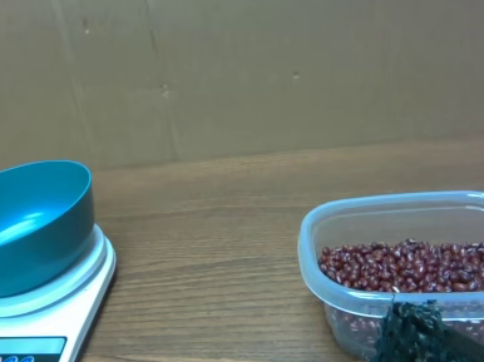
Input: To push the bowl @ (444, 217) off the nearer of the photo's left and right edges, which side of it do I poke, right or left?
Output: Left.
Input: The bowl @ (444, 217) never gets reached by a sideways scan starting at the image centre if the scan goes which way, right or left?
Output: Left.
